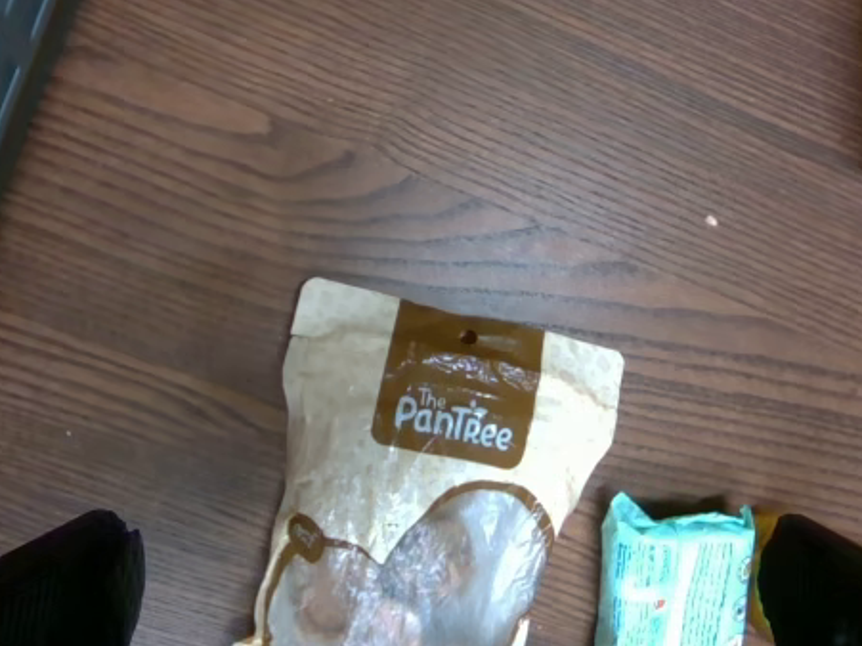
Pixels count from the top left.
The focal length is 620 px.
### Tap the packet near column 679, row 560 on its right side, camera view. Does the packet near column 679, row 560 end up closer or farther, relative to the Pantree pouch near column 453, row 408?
closer

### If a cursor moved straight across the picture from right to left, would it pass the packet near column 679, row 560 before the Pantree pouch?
yes

